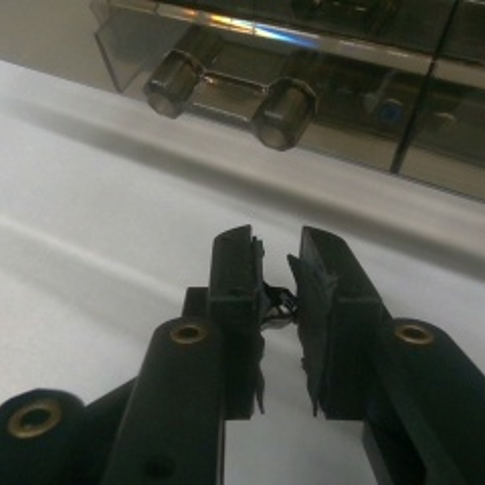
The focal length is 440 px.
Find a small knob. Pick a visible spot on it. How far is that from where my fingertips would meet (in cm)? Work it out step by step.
Where the fingertips would meet: pixel (266, 267), depth ~ 11.2 cm
Small knob: pixel (170, 83), depth ~ 8.9 cm
Forward = object depth - fingertip depth = 8.9 - 11.2 = -2.3 cm
Right of the fingertips ~ -2.1 cm
Down from the fingertips ~ -3.9 cm
Straight-line distance = sqrt(forward**2 + right**2 + down**2) = sqrt((-2.3)**2 + (-2.1)**2 + (-3.9)**2) = 5.0 cm
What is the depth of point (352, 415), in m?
0.08
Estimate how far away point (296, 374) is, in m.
0.14
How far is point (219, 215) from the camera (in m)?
0.17
